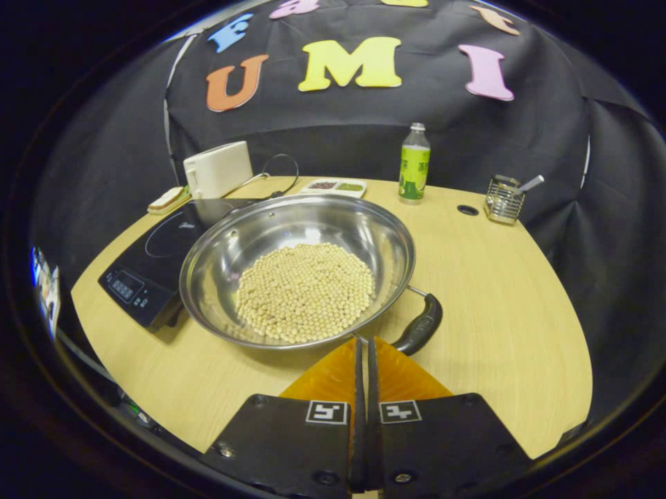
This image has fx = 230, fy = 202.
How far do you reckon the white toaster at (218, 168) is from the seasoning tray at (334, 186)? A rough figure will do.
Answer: 35 centimetres.
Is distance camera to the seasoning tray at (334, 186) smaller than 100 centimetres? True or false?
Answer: True.
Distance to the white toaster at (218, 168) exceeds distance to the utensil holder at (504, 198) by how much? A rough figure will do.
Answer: 17 centimetres.
